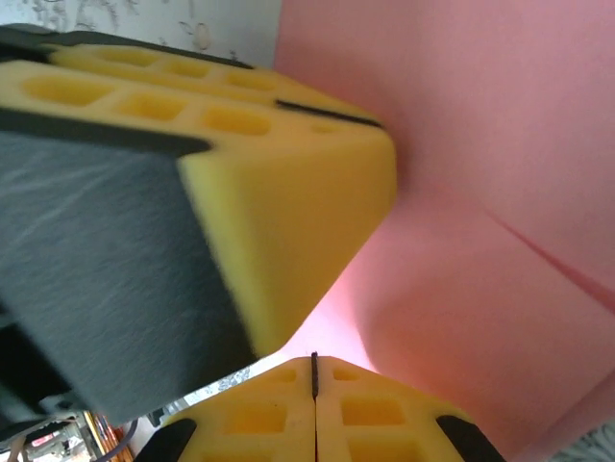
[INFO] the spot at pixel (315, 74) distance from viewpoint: 8.5cm
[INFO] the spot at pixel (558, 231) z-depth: 5.9cm
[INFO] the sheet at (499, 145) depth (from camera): 6.2cm
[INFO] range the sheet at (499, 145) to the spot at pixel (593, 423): 5.1cm
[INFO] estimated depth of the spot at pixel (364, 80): 7.6cm
